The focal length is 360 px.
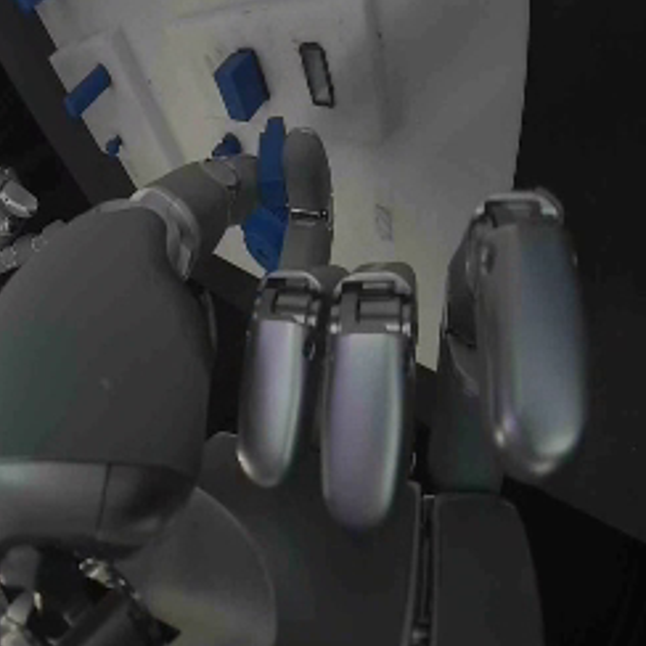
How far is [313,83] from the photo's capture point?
12.7 centimetres

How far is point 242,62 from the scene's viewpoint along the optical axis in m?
0.12

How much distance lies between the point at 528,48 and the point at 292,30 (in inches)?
3.23

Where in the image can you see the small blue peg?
[268,191]

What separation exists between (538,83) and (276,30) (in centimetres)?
9.5

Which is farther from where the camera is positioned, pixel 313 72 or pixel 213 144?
pixel 213 144

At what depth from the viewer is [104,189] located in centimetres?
47.6

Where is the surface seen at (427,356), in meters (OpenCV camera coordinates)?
(0.072, 0.019, 0.247)

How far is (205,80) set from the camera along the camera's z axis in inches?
6.22

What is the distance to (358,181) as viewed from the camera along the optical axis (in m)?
0.17

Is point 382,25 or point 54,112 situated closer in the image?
point 382,25

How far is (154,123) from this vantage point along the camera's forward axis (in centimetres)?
21.7

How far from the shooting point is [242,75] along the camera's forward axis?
128 mm

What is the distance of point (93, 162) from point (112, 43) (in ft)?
1.08

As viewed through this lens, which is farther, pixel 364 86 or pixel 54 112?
pixel 54 112

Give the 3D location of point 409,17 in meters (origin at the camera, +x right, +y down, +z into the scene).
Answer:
(0.032, -0.076, 0.098)

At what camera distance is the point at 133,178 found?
0.34 meters

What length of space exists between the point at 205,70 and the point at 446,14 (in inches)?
4.71
